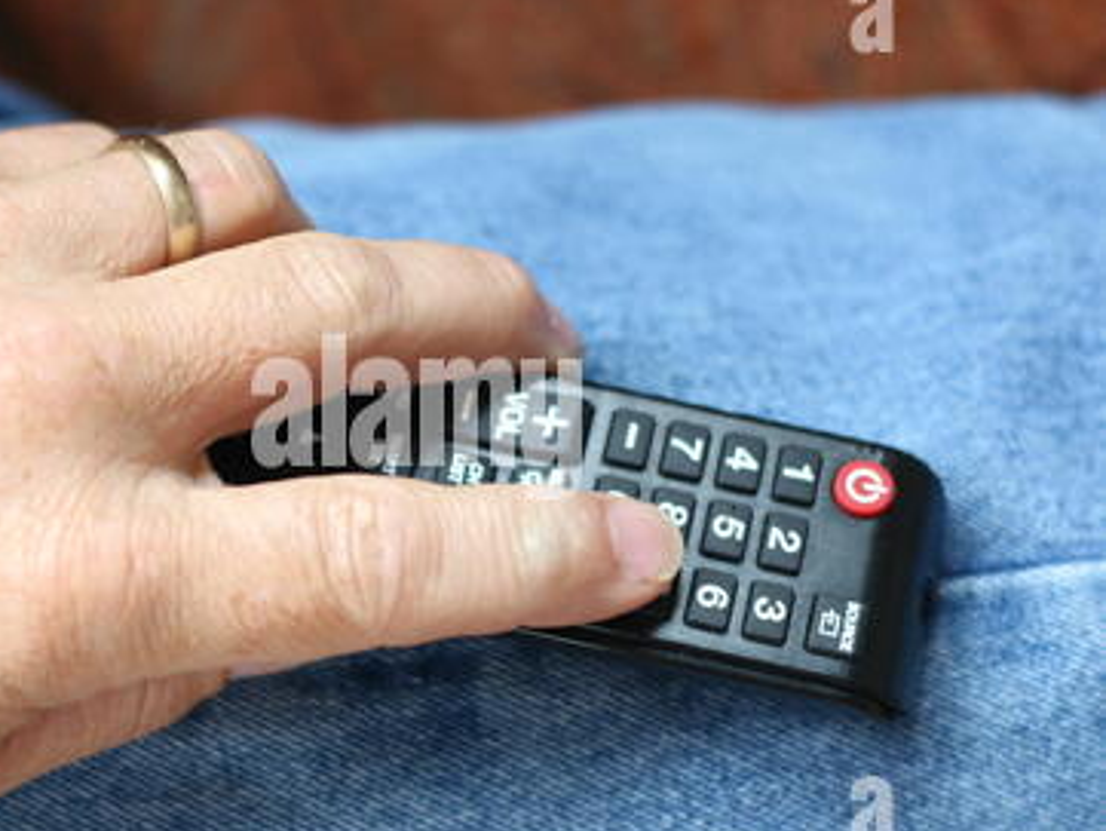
Measured across, the black remote control at column 733, row 507 comes to 0.040 m.
The length of the gold ring at column 170, row 191 is about 0.020 m.
Measured from the camera, the gold ring at column 170, row 191 is 0.378 m away.
